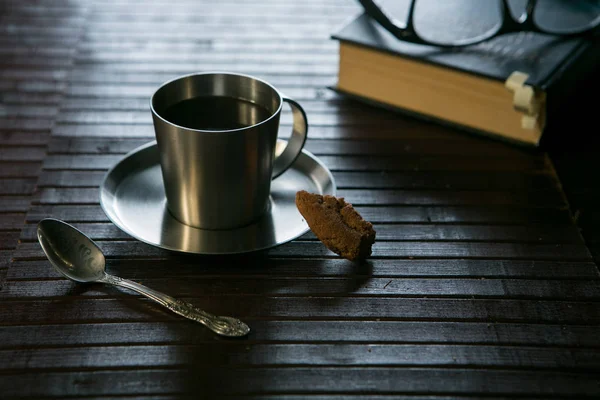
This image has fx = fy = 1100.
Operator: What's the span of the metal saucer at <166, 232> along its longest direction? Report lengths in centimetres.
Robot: 13.4 cm
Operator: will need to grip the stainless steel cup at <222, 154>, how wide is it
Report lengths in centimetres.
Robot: 7.3 cm
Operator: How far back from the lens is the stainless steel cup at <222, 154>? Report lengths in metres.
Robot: 0.578 m
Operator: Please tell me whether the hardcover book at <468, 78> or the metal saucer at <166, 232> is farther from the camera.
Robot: The hardcover book
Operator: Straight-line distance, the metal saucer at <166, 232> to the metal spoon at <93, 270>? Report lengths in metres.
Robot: 0.046 m
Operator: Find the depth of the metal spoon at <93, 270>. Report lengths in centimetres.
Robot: 58.9 cm
